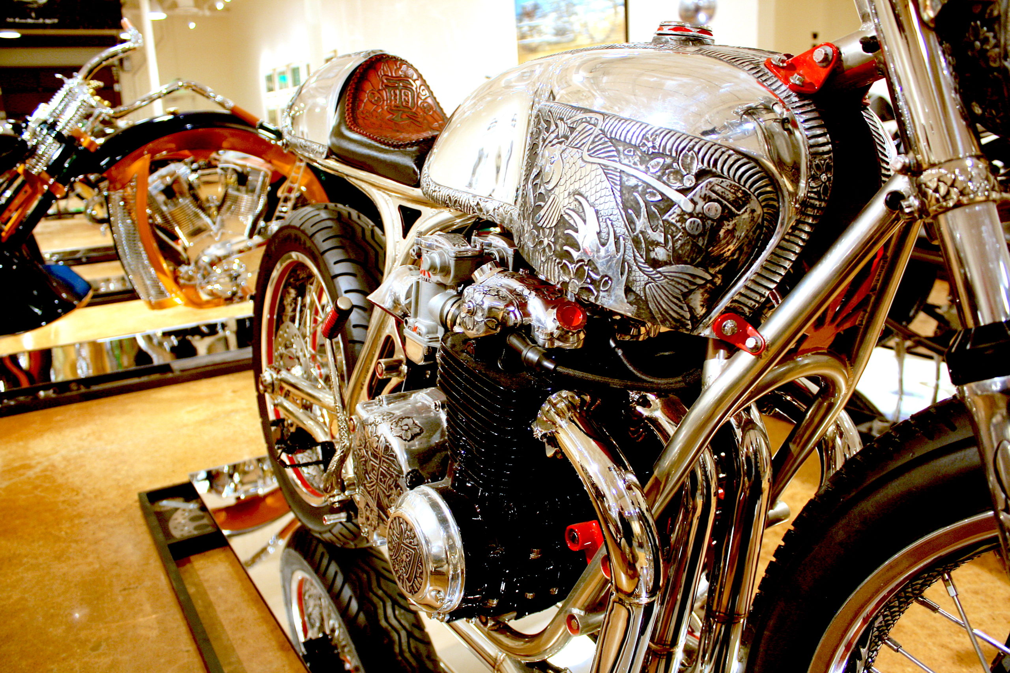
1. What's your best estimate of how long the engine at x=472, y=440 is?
About 52.3 cm
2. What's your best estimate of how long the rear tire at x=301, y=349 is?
About 65.4 cm
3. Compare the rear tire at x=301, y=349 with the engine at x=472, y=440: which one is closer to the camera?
The engine
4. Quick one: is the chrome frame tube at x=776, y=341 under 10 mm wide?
No
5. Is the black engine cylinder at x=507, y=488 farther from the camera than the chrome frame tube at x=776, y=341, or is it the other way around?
The black engine cylinder
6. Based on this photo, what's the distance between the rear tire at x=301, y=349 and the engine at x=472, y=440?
About 87.6 cm
